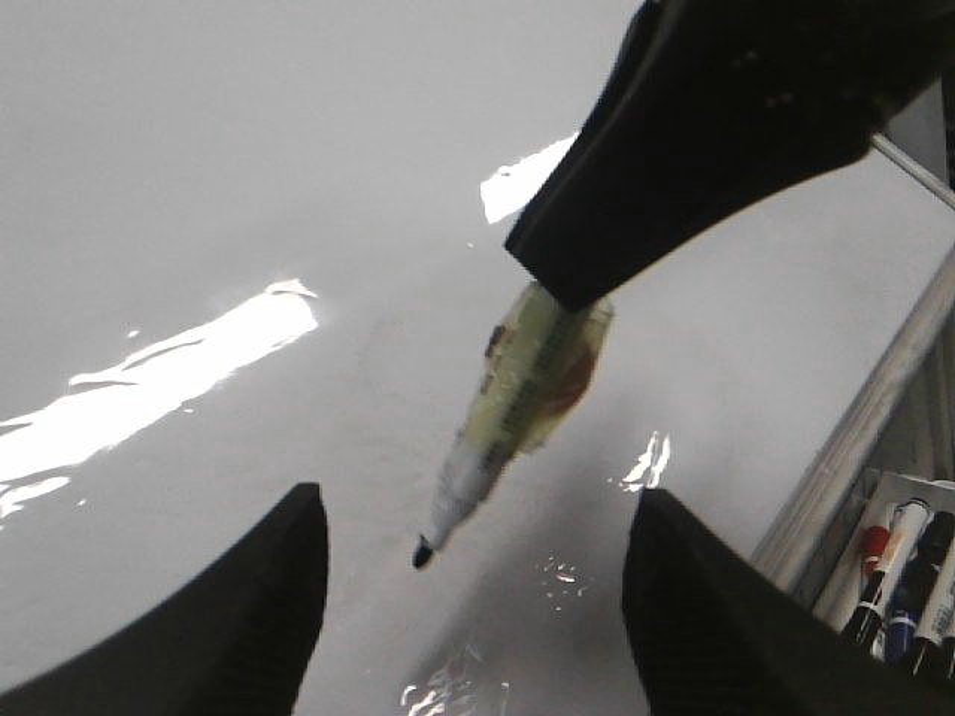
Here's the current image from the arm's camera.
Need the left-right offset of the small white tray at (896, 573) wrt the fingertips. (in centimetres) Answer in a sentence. Taken left-right from the claw, the small white tray at (896, 573) is located 26.4 centimetres right.
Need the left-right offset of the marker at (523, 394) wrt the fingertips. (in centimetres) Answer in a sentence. Taken left-right from the claw, the marker at (523, 394) is located 1.3 centimetres right.
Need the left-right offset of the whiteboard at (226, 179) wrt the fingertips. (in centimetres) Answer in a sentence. Taken left-right from the claw, the whiteboard at (226, 179) is located 9.8 centimetres left.
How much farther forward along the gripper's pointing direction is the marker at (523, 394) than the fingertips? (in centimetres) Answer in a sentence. Along the tool axis, the marker at (523, 394) sits beyond the tool tip by 7.0 centimetres.
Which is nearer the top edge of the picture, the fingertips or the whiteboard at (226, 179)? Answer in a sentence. The whiteboard at (226, 179) is closer to the top edge than the fingertips.
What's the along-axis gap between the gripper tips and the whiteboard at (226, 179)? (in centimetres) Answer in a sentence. Only counting the approach direction, the whiteboard at (226, 179) is forward of the fingertip plane by 20.1 centimetres.
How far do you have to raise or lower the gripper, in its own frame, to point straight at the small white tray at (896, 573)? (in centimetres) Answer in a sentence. The gripper's vertical error to the small white tray at (896, 573), expressed in its own frame, is 23.3 centimetres down.
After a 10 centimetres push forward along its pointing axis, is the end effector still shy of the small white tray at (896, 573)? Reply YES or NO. YES
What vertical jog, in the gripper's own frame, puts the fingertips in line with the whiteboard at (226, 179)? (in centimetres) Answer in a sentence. The up/down offset of the whiteboard at (226, 179) from the tool axis, in the tool frame, is 2.4 centimetres up.
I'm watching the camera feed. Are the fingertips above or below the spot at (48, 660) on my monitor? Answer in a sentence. In the picture, the fingertips are above the spot at (48, 660).
